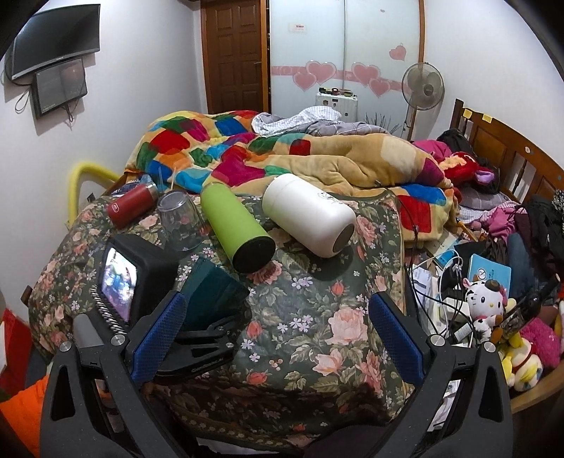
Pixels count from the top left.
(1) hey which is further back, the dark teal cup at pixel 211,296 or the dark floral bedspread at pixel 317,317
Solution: The dark floral bedspread
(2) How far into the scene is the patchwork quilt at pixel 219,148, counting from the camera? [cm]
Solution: 86.5 cm
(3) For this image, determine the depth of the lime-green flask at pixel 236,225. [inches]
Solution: 11.6 in
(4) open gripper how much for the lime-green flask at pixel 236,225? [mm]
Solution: 62 mm
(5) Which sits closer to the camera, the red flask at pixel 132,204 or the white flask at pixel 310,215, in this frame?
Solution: The white flask
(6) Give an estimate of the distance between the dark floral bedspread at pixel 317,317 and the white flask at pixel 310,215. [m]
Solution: 0.134 m
